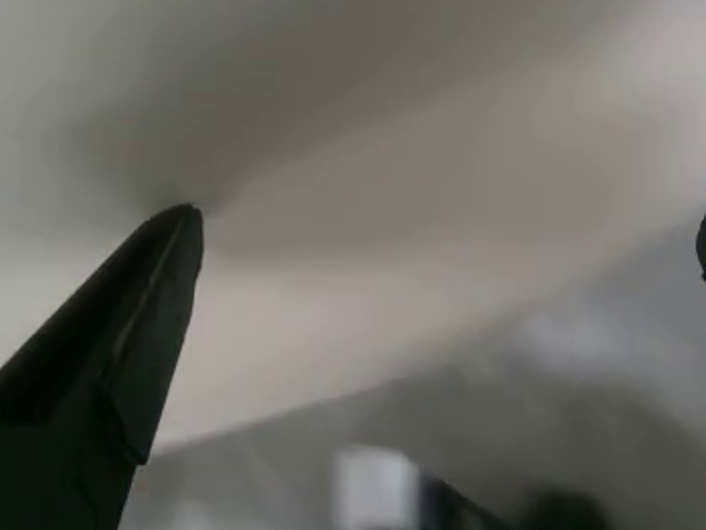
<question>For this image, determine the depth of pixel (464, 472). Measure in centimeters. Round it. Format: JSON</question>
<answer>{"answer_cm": 67}</answer>
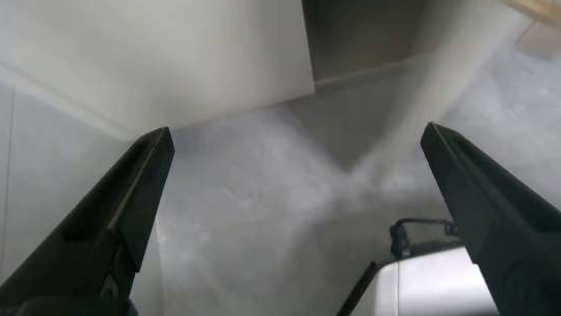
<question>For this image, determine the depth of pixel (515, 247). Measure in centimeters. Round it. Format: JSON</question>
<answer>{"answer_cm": 8}</answer>
